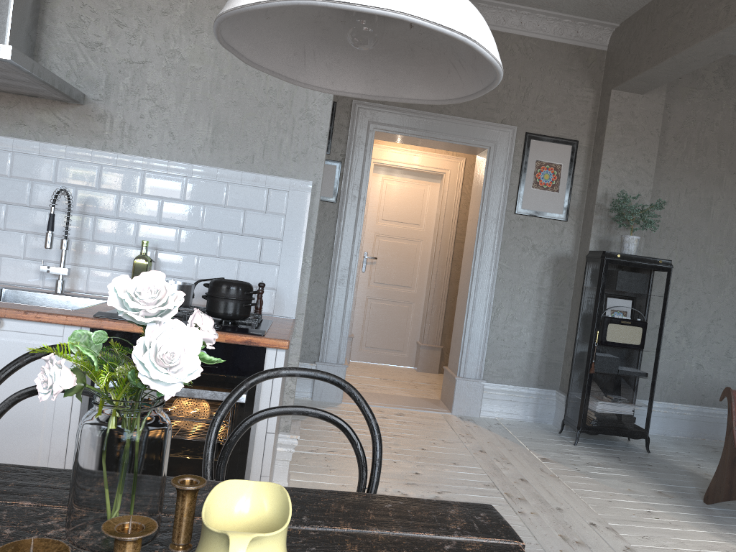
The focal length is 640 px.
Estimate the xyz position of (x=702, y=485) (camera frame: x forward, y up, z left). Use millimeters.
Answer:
(4149, -1366, -2002)

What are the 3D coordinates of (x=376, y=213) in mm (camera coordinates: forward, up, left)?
(7076, 691, 214)

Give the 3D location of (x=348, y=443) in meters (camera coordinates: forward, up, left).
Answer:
(4.03, -1.06, 0.30)

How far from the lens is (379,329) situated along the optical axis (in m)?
7.14

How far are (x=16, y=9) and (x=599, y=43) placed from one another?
4249 mm

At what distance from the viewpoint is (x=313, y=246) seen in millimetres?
3098

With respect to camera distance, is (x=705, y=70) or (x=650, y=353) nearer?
(x=650, y=353)

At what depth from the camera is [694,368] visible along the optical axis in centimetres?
550

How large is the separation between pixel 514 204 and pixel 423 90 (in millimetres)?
4358

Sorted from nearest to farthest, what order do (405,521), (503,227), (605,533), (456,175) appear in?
(405,521)
(605,533)
(503,227)
(456,175)

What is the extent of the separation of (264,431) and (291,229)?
1048 millimetres

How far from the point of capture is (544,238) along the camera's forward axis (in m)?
5.29

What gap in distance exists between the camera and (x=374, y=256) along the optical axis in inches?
280

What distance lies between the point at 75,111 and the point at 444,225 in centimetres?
454

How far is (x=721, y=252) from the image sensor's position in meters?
5.49

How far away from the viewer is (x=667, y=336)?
5461 millimetres

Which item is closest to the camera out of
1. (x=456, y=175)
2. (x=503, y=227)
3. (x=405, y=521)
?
(x=405, y=521)

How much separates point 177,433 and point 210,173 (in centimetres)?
125

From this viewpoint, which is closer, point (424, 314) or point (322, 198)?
point (322, 198)

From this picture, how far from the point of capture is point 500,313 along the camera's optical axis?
5268 mm

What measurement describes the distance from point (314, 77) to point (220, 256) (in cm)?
214

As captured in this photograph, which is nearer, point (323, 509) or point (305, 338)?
point (323, 509)

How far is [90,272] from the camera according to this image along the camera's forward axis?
2.93 metres
